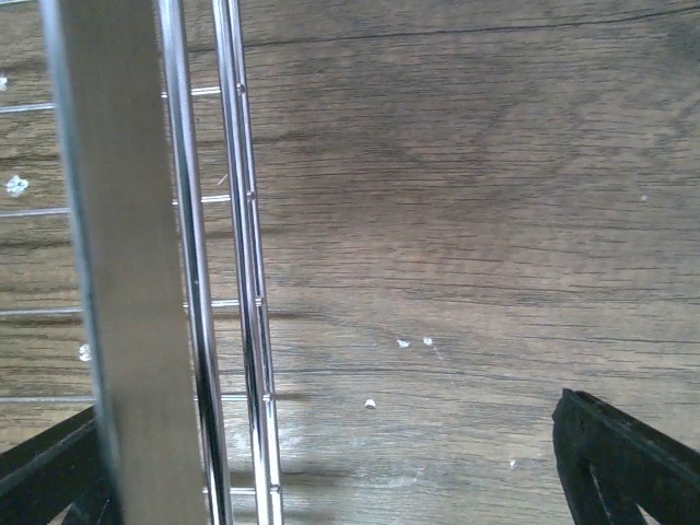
Prompt: Okay, pixel <50, 497> versus pixel <601, 165>: which one's closer to the camera?
Response: Pixel <50, 497>.

Prompt: What distance separates pixel <638, 20> from the camera, in centimetres?
Response: 12.7 centimeters.

Prompt: Looking at this photo, what's the depth of pixel <658, 69>, in centimetres?
Response: 12.8 centimeters.

Prompt: is the camera less than 28 centimeters away from pixel <245, 19>
Response: Yes.

Prompt: please estimate depth for pixel <381, 426>
Give it in centimetres.
Response: 15.1 centimeters.

